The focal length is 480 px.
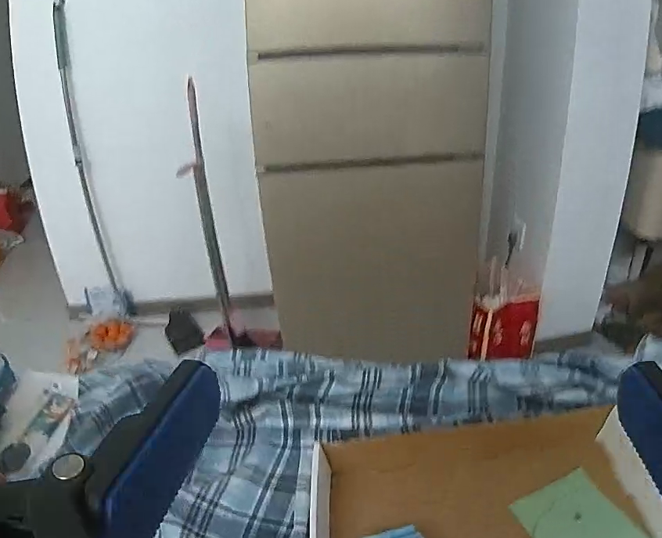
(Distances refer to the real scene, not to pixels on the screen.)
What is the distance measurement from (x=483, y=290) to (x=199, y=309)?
3.464ft

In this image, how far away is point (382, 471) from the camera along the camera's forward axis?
1.146 ft

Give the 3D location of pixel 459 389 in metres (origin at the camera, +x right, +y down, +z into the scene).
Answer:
(0.110, 0.108, 0.404)

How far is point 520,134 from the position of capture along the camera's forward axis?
1.369m

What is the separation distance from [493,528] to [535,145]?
1.236 metres

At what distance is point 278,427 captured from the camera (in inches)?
15.18

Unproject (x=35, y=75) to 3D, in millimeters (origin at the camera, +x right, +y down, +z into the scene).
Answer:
(-1053, -613, 1332)

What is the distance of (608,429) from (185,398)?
1.167 ft

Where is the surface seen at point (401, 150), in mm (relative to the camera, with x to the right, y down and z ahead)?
(152, -258, 1022)

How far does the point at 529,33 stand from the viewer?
120.1cm

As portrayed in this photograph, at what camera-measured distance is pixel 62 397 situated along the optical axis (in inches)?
16.84

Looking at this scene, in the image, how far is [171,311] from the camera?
5.934 ft

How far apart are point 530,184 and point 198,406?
1.418 meters

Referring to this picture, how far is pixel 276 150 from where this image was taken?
1.014m

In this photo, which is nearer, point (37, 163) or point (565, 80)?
point (565, 80)

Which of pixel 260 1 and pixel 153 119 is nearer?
pixel 260 1

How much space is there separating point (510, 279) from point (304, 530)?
126.1 cm

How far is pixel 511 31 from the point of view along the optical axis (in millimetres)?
1318

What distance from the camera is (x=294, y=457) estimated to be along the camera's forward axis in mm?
367

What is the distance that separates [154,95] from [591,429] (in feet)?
4.892

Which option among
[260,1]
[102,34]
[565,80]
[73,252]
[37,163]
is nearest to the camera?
[260,1]

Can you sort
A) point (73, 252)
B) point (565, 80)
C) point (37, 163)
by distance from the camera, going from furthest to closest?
point (73, 252) > point (37, 163) > point (565, 80)

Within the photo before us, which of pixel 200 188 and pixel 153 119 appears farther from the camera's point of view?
pixel 153 119
